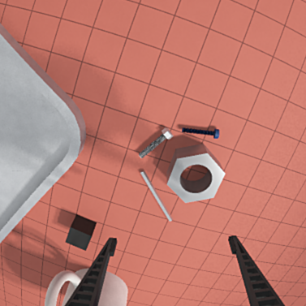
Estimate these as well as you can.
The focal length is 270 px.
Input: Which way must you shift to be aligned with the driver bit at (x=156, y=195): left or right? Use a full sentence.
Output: To line up with the driver bit at (x=156, y=195), the gripper must shift left.
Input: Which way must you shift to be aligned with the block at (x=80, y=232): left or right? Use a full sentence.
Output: To line up with the block at (x=80, y=232), the gripper must shift left.
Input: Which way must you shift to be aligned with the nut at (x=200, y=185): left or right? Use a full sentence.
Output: To line up with the nut at (x=200, y=185), the gripper must shift right.
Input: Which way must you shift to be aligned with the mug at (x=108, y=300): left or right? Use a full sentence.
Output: To line up with the mug at (x=108, y=300), the gripper must shift left.
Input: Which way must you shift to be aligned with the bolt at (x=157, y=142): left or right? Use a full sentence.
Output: To line up with the bolt at (x=157, y=142), the gripper must shift left.
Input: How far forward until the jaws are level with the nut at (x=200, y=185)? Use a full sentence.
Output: Moving straight along its axis, the tool tip reaches the level of the nut at (x=200, y=185) after 1.9 inches.
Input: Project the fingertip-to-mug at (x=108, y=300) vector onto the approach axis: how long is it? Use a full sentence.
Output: Along where the gripper points, the separation between its tips and the mug at (x=108, y=300) is 0.9 inches.
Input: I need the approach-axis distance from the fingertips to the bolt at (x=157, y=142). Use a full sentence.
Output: The approach-axis offset between the TCP and the bolt at (x=157, y=142) is 2.0 inches.
